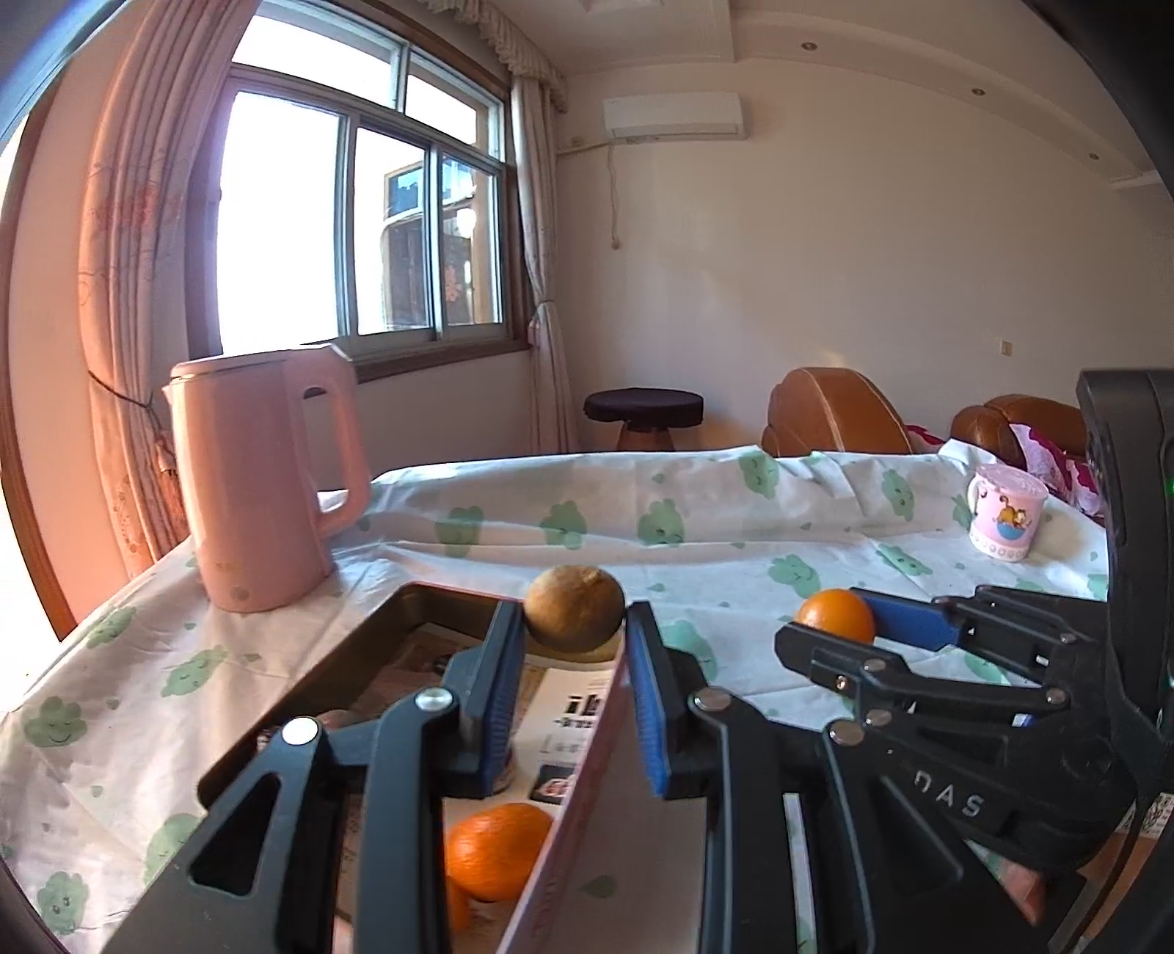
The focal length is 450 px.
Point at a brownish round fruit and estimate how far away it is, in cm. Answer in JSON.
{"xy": [574, 607], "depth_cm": 11.0}
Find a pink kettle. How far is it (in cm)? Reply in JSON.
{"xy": [265, 478], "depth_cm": 30.1}
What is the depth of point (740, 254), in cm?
206.1
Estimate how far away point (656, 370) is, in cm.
244.2
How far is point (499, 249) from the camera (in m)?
2.013
